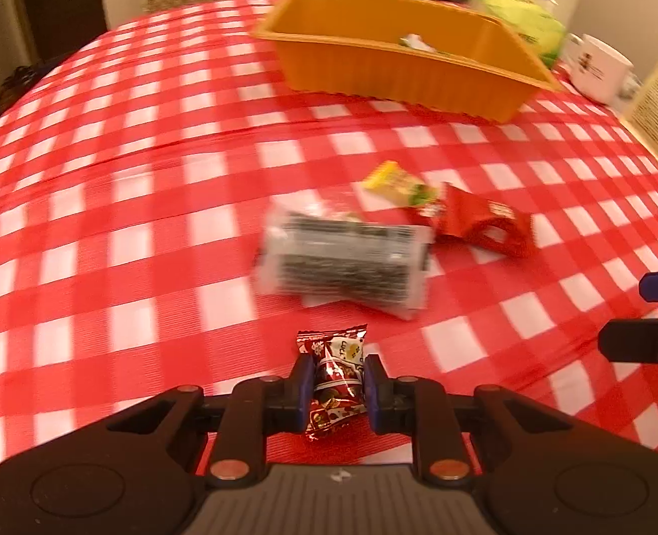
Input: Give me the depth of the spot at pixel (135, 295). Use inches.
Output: About 7.6 in.
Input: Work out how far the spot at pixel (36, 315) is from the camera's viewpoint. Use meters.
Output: About 0.178 m.
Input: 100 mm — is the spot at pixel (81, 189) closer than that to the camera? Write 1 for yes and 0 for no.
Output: 0
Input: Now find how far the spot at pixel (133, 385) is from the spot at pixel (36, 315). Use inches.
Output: About 3.5 in.
